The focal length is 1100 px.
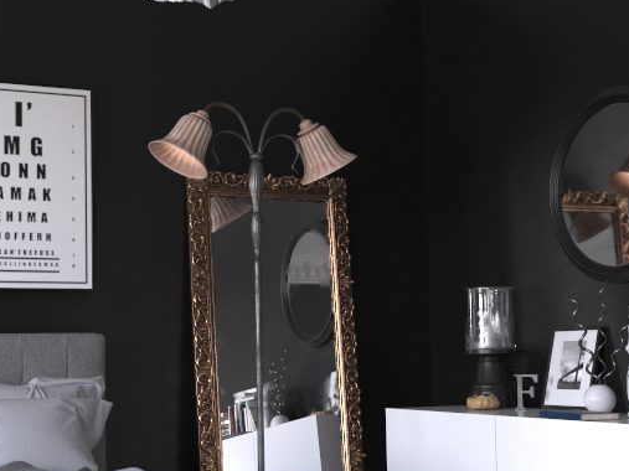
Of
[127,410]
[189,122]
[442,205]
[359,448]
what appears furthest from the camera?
[442,205]

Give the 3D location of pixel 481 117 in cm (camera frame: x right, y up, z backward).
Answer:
(93, 66, -630)

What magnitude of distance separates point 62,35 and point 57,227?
3.39ft

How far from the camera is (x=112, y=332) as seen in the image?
5.72 m

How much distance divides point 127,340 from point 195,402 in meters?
0.51

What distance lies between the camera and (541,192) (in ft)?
19.1

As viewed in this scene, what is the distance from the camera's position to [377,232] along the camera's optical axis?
6560 mm

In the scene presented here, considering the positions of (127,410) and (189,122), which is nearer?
(189,122)

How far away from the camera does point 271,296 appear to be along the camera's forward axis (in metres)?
6.09

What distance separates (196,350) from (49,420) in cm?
117

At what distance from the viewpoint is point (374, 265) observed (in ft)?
21.4

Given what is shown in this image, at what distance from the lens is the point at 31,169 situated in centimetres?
556

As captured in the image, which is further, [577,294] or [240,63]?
[240,63]

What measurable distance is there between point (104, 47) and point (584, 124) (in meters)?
2.50

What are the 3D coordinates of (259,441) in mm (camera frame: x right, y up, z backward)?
(-265, -1006, -5317)

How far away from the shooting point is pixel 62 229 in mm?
5601

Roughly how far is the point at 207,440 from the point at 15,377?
109cm

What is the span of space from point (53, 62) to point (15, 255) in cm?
106

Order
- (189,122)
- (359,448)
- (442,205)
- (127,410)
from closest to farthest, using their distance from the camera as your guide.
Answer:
(189,122) → (127,410) → (359,448) → (442,205)

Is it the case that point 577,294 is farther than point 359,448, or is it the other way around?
point 359,448

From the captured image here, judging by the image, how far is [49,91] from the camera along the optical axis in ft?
18.5

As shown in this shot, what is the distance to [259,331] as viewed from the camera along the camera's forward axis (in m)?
5.38

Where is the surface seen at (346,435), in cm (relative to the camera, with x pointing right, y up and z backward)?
(18, -111, -612)
